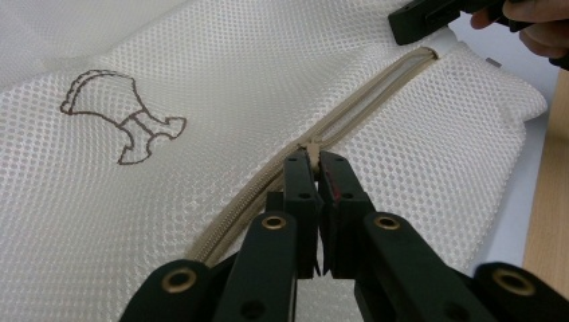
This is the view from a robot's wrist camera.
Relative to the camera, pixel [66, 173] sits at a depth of 18 centimetres.
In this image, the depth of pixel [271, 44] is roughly 25 centimetres.
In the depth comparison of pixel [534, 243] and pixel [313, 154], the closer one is pixel [313, 154].
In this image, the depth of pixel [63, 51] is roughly 24 centimetres.
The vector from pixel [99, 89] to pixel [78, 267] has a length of 13 centimetres.
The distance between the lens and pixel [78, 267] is 13 centimetres.
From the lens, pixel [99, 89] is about 21 centimetres away.
